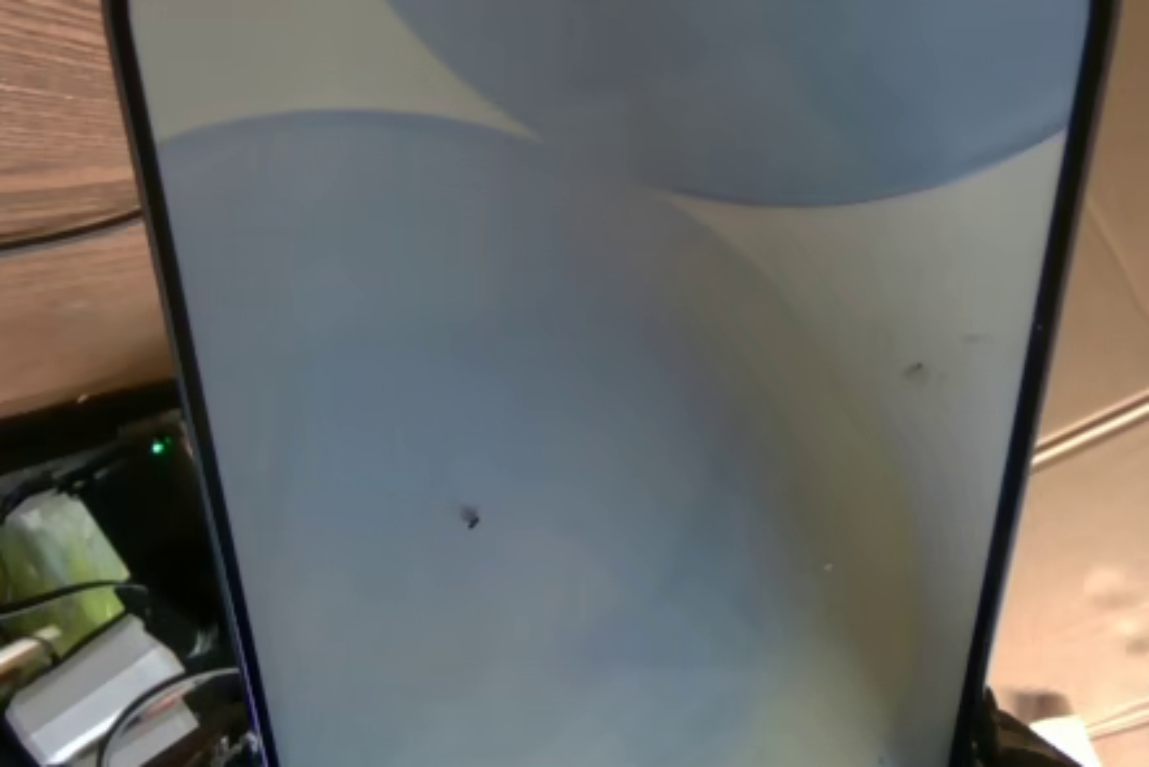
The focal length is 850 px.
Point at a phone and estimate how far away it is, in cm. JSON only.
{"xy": [612, 235], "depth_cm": 7.3}
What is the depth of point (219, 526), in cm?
8.0
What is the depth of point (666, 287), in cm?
7.5
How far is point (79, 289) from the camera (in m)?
0.341
